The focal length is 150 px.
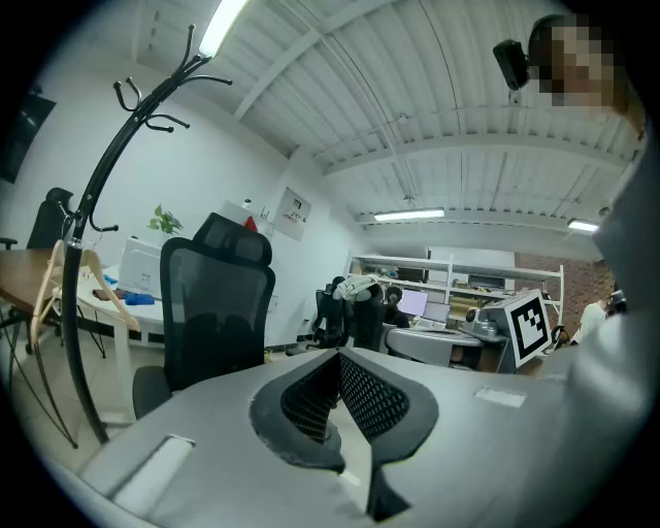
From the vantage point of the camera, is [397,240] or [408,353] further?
[397,240]

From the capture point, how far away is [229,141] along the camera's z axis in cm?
130.2

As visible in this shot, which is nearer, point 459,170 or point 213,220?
point 213,220

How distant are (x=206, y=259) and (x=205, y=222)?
0.475ft

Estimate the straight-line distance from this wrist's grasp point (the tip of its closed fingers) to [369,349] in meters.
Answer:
1.271

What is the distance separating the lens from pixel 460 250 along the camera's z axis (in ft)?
9.133

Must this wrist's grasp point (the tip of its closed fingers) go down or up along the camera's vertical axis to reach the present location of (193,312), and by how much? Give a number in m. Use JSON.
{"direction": "down", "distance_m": 0.109}

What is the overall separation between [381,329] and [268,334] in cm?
137.7

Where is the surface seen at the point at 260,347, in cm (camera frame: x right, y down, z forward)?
(-34.8, 38.4, 65.4)

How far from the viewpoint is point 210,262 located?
51.7 centimetres

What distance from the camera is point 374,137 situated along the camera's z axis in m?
1.525

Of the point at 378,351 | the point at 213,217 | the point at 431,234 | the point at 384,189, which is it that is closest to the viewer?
the point at 213,217

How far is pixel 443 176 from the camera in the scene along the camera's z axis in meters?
1.746

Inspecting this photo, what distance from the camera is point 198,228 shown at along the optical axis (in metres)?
1.265

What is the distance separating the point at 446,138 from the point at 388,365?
7.079ft

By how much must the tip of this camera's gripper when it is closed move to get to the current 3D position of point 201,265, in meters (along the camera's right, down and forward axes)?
(-0.502, -0.058, 0.372)

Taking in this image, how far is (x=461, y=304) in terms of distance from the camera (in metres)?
1.864

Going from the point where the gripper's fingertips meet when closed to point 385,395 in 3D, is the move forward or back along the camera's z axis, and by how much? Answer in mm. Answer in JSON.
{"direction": "back", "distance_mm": 51}

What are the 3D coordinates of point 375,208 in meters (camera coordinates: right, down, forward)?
(0.891, -1.217, 3.097)

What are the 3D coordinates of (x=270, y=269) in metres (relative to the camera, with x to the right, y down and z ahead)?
(-0.325, 0.016, 0.775)

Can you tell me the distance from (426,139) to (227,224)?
6.866 feet

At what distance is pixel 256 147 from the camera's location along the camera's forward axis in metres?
1.565

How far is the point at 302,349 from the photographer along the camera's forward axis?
219.4cm

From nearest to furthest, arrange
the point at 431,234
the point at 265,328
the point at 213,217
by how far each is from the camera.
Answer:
the point at 213,217 → the point at 265,328 → the point at 431,234

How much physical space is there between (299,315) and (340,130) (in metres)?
2.532

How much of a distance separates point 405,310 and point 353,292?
1293mm

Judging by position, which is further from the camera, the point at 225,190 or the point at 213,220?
the point at 225,190
